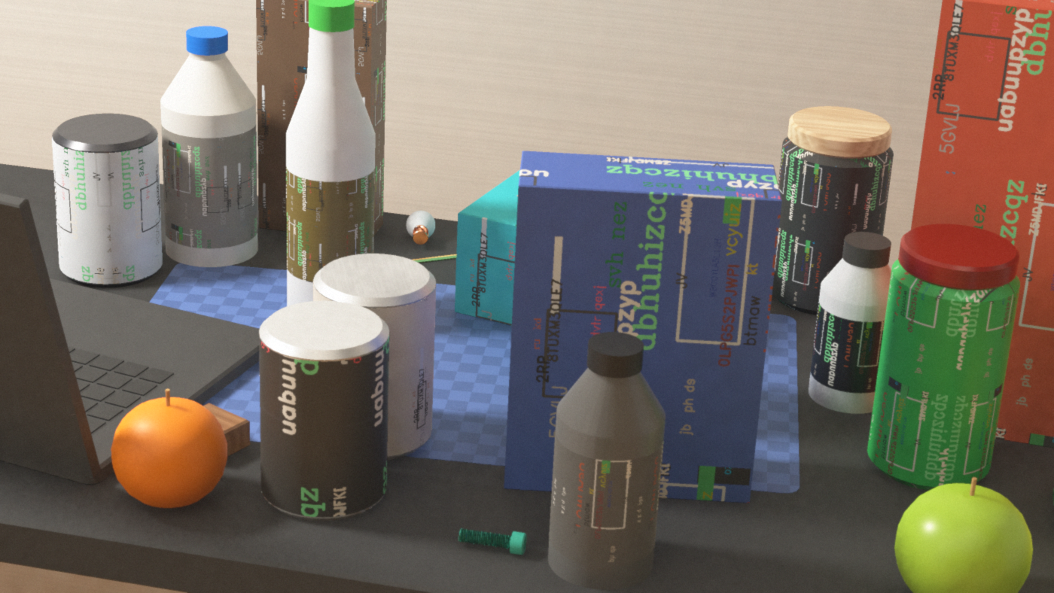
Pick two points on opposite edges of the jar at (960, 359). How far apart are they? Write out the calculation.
True size ≈ 7.4 cm
Opposite edges: (881, 347), (1006, 367)
Apparent size = √((1006 - 881)² + (367 - 347)²) = 127 px
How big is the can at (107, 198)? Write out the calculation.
True size ≈ 12.5 cm
Opposite edges: (103, 114), (112, 287)
Apparent size = √((112 - 103)² + (287 - 114)²) = 173 px
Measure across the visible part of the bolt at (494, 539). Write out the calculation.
True size ≈ 3.9 cm
Opposite edges: (459, 534), (525, 544)
Apparent size = √((525 - 459)² + (544 - 534)²) = 67 px
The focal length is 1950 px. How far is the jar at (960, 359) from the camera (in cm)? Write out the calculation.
Distance = focal length · true size / apparent size = 1950 · 7.4 / 127 = 113.6 cm
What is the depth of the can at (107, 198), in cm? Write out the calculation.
Distance = focal length · true size / apparent size = 1950 · 12.5 / 173 = 140.9 cm
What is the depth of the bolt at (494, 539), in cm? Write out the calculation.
Distance = focal length · true size / apparent size = 1950 · 3.9 / 67 = 113.5 cm
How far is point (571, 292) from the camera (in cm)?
111.5
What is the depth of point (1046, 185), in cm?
118.4
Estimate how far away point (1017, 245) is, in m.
1.204
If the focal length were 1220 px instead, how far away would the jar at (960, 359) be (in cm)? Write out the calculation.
Distance = focal length · true size / apparent size = 1220 · 7.4 / 127 = 71.1 cm
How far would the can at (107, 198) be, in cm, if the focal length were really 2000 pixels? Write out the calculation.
Distance = focal length · true size / apparent size = 2000 · 12.5 / 173 = 144.5 cm
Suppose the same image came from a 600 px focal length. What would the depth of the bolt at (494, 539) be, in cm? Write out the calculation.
Distance = focal length · true size / apparent size = 600 · 3.9 / 67 = 34.9 cm
